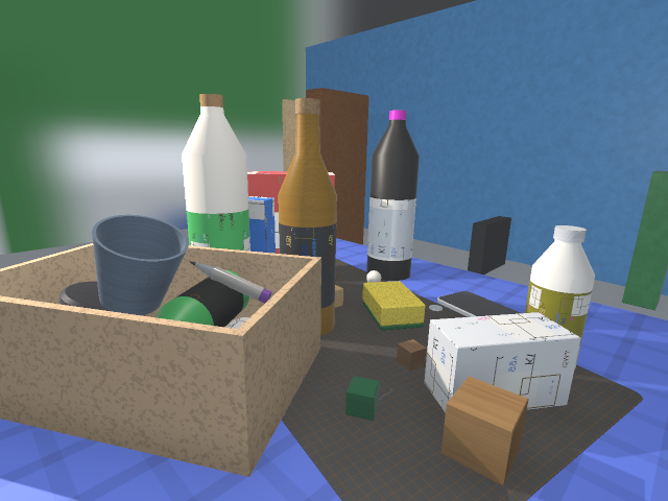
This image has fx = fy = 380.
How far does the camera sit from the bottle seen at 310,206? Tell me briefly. 46.0 cm or so.
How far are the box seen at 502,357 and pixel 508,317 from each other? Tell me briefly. Close to 6.4 cm.
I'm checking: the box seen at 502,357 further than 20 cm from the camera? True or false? True
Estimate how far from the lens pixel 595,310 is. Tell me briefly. Close to 61.2 cm.
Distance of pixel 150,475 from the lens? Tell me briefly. Depth: 29.2 cm.
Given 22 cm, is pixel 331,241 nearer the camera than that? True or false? False
